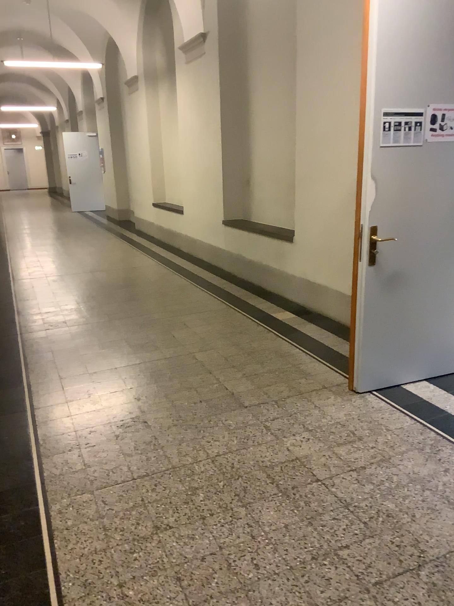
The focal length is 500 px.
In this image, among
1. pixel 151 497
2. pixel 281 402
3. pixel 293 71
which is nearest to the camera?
pixel 151 497

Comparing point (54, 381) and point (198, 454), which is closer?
point (198, 454)

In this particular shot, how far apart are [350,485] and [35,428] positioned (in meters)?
1.78

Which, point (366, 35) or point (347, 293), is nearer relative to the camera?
point (366, 35)

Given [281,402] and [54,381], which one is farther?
[54,381]

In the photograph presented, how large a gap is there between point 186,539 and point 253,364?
182cm

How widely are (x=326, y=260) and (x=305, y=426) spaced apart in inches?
85.3

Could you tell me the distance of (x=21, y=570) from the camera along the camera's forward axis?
1916mm

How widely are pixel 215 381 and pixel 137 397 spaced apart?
56 centimetres

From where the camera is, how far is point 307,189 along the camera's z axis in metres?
4.89

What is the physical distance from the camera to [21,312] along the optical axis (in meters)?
4.85

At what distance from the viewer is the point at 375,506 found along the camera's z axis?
2.20 meters

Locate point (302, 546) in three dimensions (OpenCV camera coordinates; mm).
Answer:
(304, 991, 1994)

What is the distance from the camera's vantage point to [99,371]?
368 cm

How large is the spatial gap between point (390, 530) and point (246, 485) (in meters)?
0.66

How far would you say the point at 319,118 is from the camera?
14.9ft

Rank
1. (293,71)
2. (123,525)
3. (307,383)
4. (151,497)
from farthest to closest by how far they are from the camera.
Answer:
(293,71), (307,383), (151,497), (123,525)

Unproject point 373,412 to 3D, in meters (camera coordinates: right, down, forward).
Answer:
(0.88, 0.69, 3.01)

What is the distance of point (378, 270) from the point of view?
3045mm

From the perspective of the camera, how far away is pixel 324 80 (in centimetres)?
438

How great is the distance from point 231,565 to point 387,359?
182cm

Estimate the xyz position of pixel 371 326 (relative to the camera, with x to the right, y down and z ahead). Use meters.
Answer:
(0.90, 0.19, 3.13)

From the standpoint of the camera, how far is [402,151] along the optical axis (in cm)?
297
